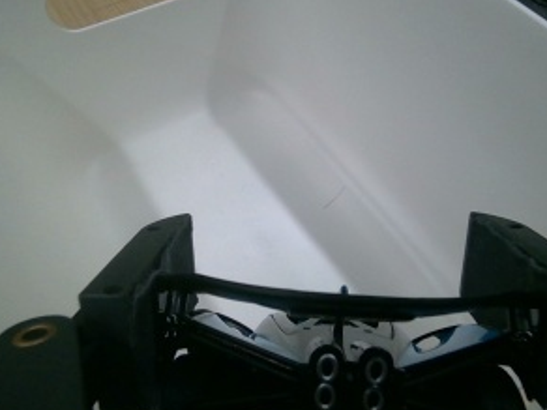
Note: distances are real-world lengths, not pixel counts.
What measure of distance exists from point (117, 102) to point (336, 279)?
6.81 inches

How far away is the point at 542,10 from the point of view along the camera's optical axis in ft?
4.71

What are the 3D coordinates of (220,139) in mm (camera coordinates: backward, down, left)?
(-288, -46, 37)

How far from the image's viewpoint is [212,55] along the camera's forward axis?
27.0cm

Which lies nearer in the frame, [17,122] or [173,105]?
[17,122]

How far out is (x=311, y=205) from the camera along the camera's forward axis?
0.26 m

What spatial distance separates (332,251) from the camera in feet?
0.82

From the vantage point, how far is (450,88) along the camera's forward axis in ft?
0.57

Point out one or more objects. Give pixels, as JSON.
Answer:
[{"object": "handle cutout", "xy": [117, 2]}]

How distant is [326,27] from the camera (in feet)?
0.75

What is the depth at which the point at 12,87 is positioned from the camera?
206mm

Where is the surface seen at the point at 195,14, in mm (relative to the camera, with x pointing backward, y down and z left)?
(-243, -113, 46)

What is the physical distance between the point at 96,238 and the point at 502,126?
22.7cm

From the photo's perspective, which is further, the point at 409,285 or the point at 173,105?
the point at 173,105

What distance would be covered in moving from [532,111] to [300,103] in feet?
0.53

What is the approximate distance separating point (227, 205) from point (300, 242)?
2.12 inches

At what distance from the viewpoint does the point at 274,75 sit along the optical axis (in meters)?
0.28

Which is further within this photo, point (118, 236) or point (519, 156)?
point (118, 236)
